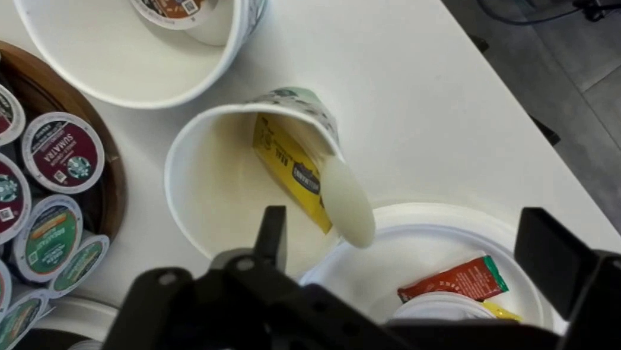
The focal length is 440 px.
the cup at pixel (215,176) distance from viewpoint: 22.4 centimetres.
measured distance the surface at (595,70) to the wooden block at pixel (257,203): Not visible.
the surface at (139,204) depth: 33.8 centimetres.
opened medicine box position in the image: Not in view.
